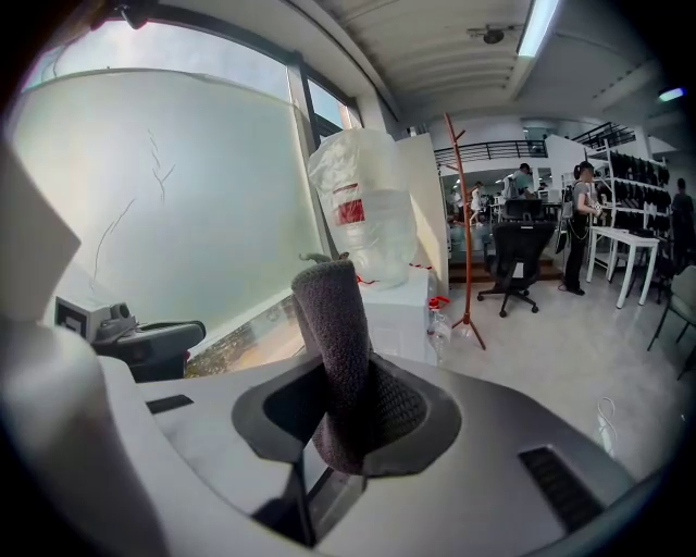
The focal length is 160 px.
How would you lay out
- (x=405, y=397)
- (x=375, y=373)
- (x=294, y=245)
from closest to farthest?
1. (x=405, y=397)
2. (x=375, y=373)
3. (x=294, y=245)

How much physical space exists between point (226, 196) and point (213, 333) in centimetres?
59.2

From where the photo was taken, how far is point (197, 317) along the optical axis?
0.498 m

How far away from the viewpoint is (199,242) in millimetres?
514

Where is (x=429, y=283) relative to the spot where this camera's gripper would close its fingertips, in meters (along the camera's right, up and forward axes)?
(0.276, 0.024, 0.418)

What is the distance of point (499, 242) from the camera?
1085 mm

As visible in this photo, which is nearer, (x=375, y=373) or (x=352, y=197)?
(x=375, y=373)

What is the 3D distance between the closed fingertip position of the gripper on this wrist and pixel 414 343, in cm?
44.5

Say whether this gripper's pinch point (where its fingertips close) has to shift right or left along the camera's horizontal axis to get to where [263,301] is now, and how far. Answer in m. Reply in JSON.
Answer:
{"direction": "left", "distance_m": 0.415}

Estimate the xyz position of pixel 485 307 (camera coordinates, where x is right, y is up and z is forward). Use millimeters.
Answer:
(1505, -361, 1503)

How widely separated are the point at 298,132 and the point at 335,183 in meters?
0.912

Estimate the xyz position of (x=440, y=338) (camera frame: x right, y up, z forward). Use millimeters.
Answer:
(668, -468, 1069)

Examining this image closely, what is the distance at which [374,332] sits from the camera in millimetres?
515

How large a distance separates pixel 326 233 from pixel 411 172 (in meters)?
1.180

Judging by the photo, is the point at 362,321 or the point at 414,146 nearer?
the point at 362,321

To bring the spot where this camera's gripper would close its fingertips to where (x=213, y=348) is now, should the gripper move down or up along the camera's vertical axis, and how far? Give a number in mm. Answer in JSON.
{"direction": "down", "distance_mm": 256}

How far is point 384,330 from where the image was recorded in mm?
495

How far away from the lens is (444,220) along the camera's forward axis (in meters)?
1.495

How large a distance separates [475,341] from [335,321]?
1.607 meters

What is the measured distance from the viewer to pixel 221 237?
23.20 inches

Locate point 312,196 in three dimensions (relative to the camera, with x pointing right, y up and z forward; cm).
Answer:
(-24.1, 51.6, 101.3)

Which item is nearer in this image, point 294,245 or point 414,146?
point 294,245

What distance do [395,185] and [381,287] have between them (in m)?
0.308

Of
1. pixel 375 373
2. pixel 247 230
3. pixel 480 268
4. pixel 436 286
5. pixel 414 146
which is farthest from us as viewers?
pixel 480 268

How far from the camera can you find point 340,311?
0.092 metres

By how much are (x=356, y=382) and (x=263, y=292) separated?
2.608ft

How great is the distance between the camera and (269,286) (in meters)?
0.786
